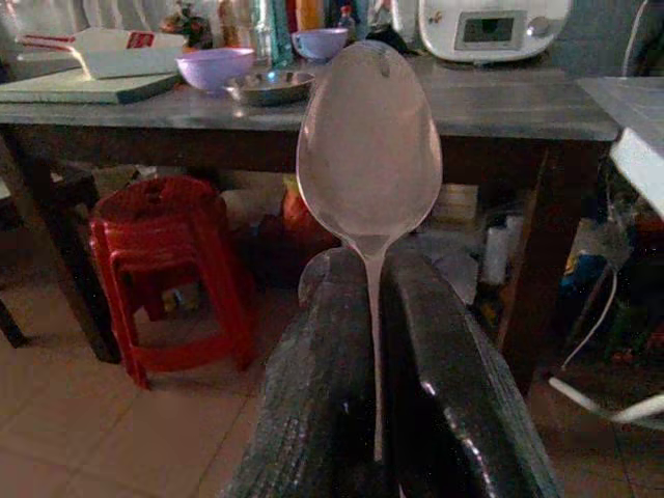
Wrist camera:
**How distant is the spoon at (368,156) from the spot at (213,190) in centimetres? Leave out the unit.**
94.7

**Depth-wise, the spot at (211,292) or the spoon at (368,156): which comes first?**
spoon at (368,156)

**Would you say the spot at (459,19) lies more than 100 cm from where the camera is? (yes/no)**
no

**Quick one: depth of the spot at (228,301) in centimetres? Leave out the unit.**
104.1

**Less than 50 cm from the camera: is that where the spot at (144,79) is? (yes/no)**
no

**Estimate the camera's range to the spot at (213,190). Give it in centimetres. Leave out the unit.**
100.5

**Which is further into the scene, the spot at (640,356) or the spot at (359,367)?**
spot at (640,356)

